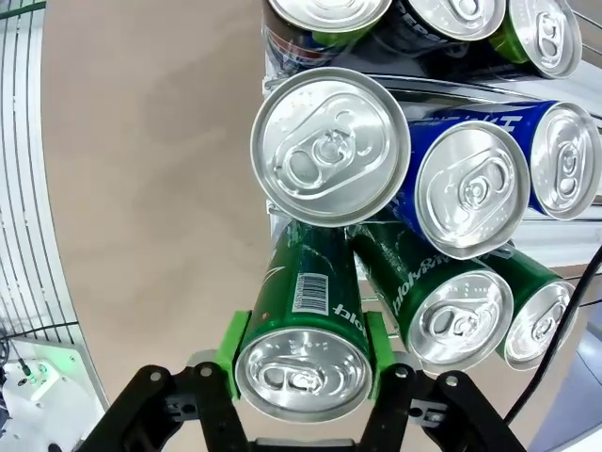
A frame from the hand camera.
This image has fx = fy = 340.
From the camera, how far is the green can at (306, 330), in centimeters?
That's 10.1 centimeters.
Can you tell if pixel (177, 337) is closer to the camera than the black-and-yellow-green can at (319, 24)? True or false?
false
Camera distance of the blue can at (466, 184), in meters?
0.110 meters.
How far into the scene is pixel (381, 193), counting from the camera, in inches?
Roughly 4.3 inches from the viewpoint.
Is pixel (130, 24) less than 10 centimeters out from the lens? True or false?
false
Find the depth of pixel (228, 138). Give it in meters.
Roughly 0.238 meters.
